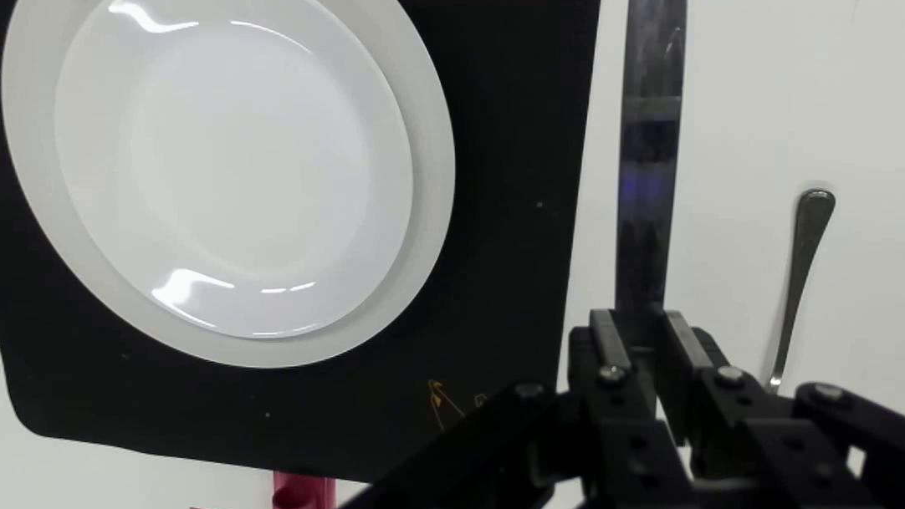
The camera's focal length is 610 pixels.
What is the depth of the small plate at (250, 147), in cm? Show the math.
Real size ≈ 18.8 cm
Opposite edges: (59, 158), (410, 158)
Size in the image = 410 − 59 = 351 px
Depth = focal length × real size ÷ size in the image = 610 × 18.8 ÷ 351 = 32.7 cm
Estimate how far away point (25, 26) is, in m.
0.297
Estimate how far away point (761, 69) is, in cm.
30.5
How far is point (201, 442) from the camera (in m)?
0.403
